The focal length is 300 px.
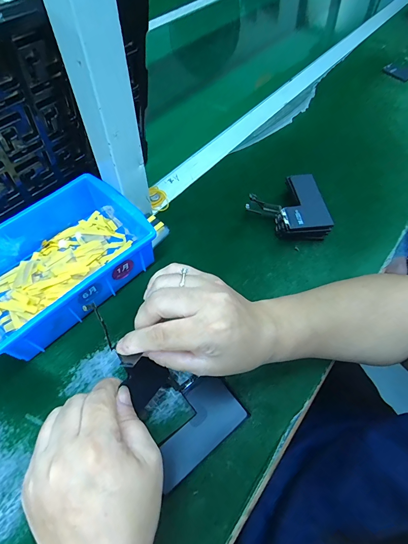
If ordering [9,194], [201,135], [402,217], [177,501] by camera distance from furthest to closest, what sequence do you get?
[201,135] > [402,217] > [9,194] > [177,501]

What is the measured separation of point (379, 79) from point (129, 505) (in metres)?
0.867

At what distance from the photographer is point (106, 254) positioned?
0.383 metres

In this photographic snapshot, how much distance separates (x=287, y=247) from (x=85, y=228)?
0.273 meters

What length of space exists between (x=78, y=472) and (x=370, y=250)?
41.5 centimetres

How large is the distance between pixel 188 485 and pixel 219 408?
2.71 inches

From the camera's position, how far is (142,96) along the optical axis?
1.259 feet

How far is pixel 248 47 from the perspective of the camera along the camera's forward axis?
4.817 ft

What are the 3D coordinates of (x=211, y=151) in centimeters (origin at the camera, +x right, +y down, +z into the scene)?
(1.2, -20.6, 51.4)

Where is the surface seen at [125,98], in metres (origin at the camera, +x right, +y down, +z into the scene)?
(-0.075, -0.167, 0.290)

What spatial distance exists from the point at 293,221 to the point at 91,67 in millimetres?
269

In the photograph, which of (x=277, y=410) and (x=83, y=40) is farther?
(x=277, y=410)

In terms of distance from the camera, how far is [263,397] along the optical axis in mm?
304

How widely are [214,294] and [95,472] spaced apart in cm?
12.5

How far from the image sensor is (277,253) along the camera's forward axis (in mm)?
402

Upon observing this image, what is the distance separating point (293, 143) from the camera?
0.557 m

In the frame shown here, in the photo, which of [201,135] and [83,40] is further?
[201,135]

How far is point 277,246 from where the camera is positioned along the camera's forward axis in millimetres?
410

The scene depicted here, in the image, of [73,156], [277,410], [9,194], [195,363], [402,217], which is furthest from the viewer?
[402,217]

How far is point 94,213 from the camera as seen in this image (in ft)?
1.356

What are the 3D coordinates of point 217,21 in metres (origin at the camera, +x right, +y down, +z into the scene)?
(0.060, -1.149, 1.376)

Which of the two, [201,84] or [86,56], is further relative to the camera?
[201,84]

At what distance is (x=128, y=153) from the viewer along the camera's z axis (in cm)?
33.2
